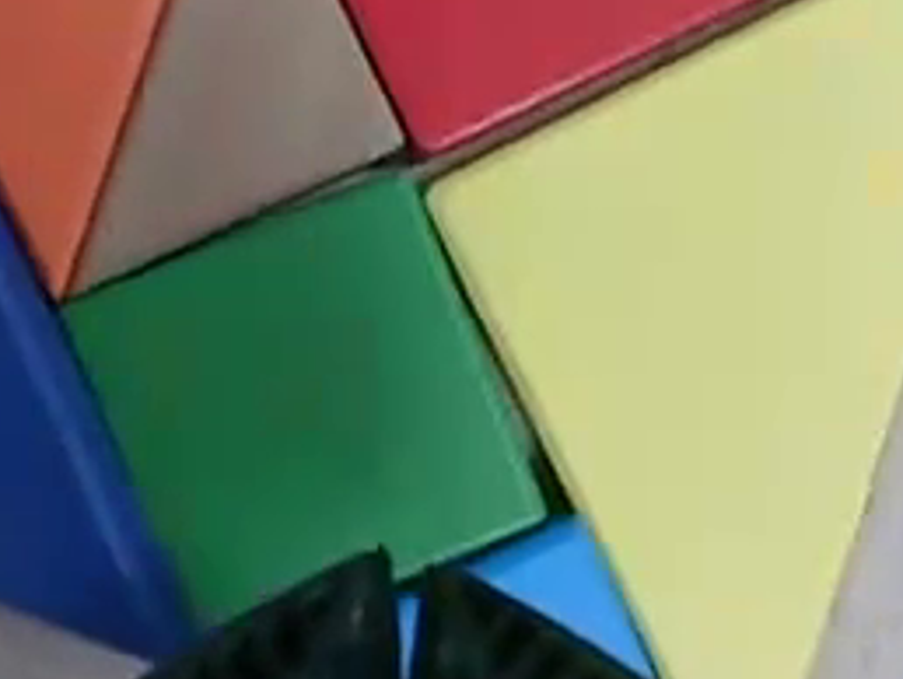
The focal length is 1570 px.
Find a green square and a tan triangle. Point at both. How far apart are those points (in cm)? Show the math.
Green square: pixel (299, 393), depth ≈ 14.1 cm
Tan triangle: pixel (246, 57), depth ≈ 14.0 cm
Offset in the image plane ≈ 3.0 cm
Depth offset = 14.1 - 14.0 = 0.1 cm
Total distance = √(offset in the image plane² + depth offset²) = √(3.0² + 0.1²) = 3.0 cm
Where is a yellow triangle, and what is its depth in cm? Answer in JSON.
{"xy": [782, 288], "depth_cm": 14.4}
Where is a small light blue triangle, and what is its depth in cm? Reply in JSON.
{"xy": [561, 579], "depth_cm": 14.5}
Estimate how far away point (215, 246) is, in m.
0.140
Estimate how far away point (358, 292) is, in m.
0.141
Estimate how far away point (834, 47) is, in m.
0.143
